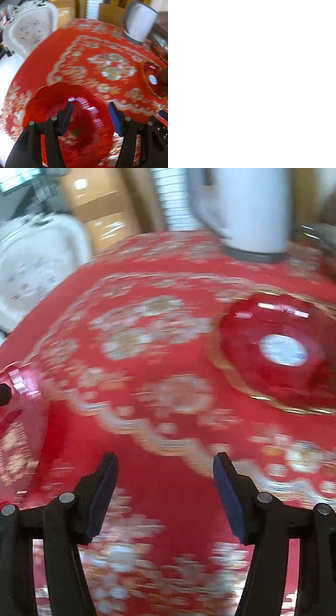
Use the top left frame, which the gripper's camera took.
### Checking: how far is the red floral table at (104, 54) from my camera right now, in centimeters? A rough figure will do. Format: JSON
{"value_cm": 27}

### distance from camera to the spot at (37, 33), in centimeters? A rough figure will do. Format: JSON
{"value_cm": 48}

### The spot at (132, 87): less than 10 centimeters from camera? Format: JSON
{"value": false}

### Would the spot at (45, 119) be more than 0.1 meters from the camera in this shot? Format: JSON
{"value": true}

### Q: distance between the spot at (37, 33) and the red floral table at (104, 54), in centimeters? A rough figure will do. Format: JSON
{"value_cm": 59}

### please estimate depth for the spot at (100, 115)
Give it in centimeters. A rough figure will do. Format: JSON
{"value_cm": 17}

